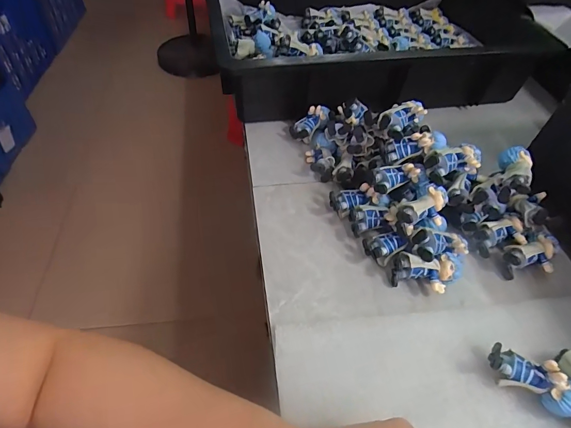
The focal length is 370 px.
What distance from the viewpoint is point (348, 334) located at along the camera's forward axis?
0.999ft

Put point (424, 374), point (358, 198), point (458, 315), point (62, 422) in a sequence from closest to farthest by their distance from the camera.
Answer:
point (62, 422) < point (424, 374) < point (458, 315) < point (358, 198)

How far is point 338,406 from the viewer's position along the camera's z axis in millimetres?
268

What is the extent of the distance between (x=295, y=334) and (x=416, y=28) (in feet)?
1.914

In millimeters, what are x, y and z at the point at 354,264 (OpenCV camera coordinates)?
(67, 49, 357)

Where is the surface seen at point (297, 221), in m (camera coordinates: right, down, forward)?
(0.013, 0.008, 0.385)

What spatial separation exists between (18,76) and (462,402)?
2366mm

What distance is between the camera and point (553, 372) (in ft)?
0.875

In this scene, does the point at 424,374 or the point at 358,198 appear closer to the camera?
the point at 424,374

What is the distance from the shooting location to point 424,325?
0.315 metres

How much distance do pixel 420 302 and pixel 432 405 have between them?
0.278ft

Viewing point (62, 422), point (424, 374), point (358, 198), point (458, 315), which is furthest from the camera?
point (358, 198)

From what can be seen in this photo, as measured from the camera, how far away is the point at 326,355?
0.959 ft

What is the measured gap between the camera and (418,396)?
27.8cm

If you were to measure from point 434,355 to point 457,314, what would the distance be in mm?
47

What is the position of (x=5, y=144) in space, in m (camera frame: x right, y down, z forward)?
(-1.134, -0.281, 1.489)

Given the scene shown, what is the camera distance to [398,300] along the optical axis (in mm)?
331

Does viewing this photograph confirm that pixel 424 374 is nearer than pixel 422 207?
Yes

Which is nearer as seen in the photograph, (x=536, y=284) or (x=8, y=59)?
(x=536, y=284)

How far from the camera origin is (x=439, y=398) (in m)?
0.279

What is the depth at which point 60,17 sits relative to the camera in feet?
6.806

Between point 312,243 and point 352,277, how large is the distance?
52 mm

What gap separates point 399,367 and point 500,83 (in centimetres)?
42.3
